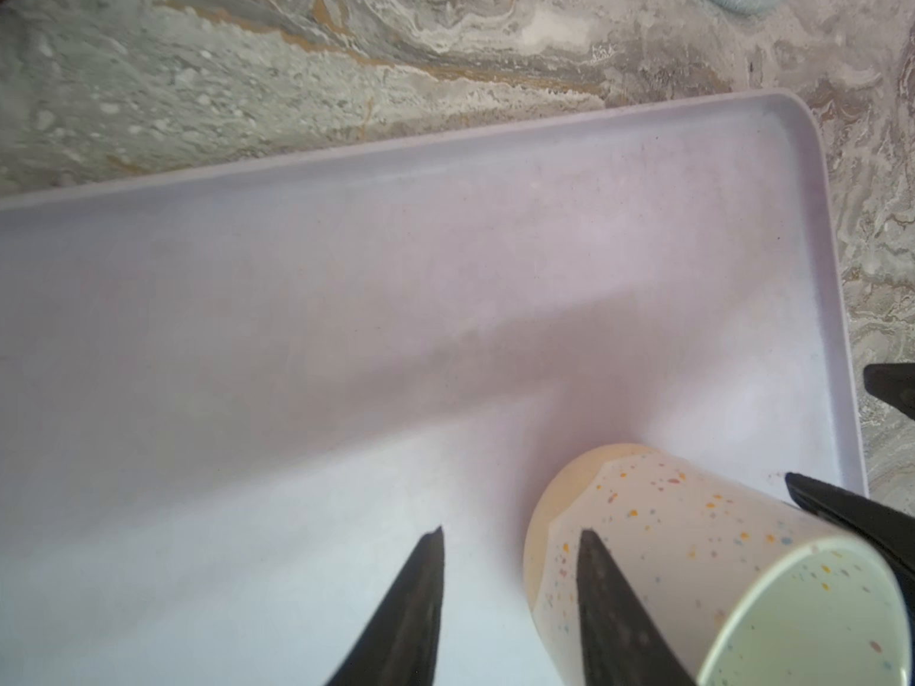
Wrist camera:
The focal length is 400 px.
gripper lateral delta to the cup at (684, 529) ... Right by 1.9 in
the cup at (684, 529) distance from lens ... 4.3 in
